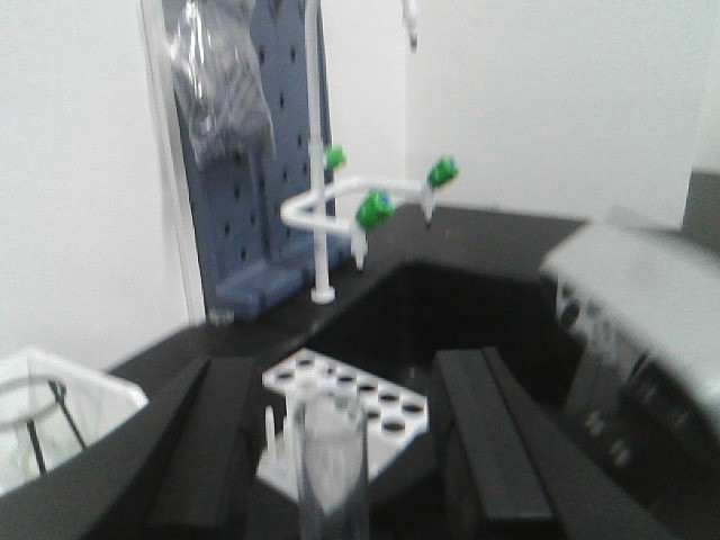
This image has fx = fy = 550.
Tell me if the surface at (667, 77) is nearer to the camera than 2 metres.
1) Yes
2) No
1)

Could you estimate how far the surface at (200, 465) is from the camera?
1) 0.09 metres
2) 0.17 metres
1)

Could you estimate how far the surface at (424, 272) is from the camera?
1) 1.14 metres
2) 0.60 metres
3) 0.17 metres
4) 0.32 metres
1)

